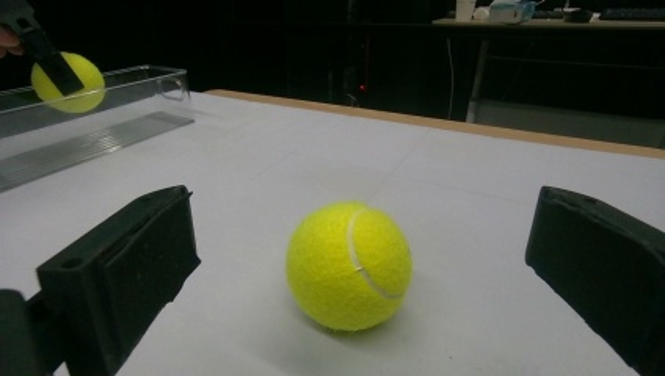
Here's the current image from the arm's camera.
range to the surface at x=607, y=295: 7.2 cm
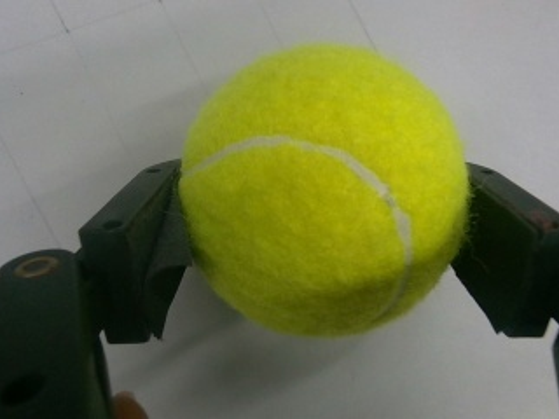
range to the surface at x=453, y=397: 12.8 cm
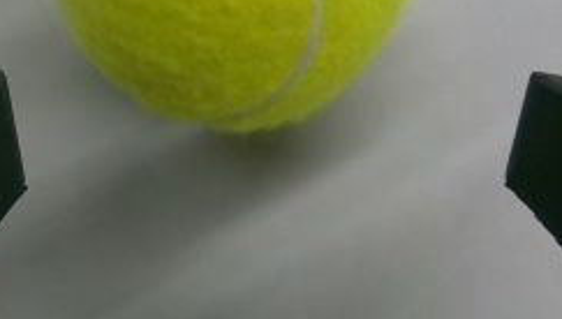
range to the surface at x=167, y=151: 12.4 cm
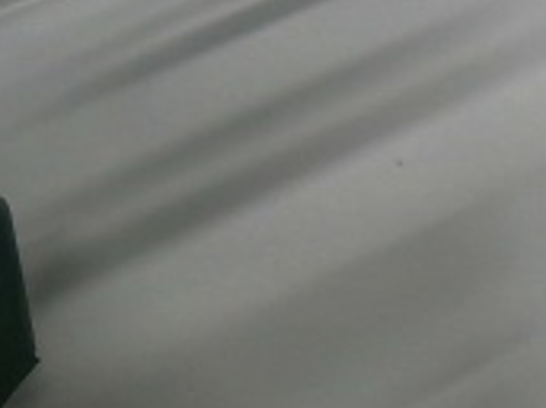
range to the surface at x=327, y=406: 10.5 cm
